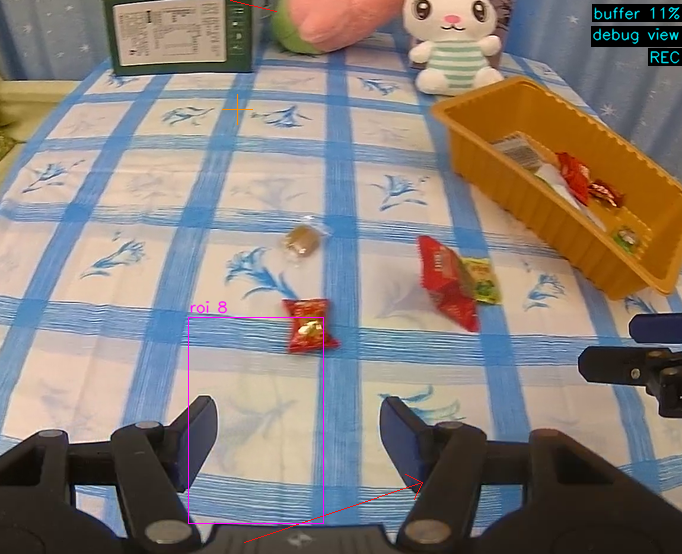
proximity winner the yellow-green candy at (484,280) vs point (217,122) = yellow-green candy at (484,280)
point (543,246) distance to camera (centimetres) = 38.7
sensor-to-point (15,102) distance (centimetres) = 88.8
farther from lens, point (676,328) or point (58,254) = point (58,254)
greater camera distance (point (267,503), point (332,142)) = point (332,142)
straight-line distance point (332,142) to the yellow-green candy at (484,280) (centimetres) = 21.6
